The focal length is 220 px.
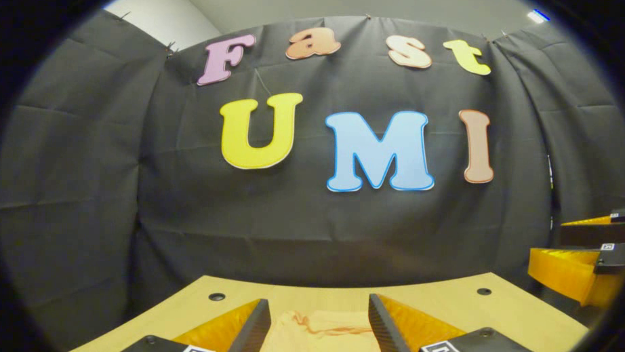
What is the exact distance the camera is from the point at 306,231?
0.74 metres

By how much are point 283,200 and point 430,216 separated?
20.99 inches

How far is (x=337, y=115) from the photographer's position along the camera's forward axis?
2.475 feet

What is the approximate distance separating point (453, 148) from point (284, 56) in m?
0.81

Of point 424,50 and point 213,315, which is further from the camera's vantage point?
point 424,50

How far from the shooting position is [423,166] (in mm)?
681

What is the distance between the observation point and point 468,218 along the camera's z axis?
639 millimetres

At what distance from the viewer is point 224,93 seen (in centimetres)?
85.2

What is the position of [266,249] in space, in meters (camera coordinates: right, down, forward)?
(-0.174, 0.308, 0.756)

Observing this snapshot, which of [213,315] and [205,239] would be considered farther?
[205,239]

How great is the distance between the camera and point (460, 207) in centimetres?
65.3

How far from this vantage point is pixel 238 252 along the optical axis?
769 millimetres

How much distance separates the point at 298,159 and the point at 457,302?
0.76 m

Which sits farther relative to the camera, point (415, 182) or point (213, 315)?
point (415, 182)

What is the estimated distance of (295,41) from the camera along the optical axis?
826 millimetres

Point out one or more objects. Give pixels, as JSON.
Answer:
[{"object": "single wooden bench", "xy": [493, 304]}]

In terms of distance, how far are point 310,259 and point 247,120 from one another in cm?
64.4

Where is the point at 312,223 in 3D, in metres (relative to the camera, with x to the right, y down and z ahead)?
(-0.001, 0.189, 0.744)
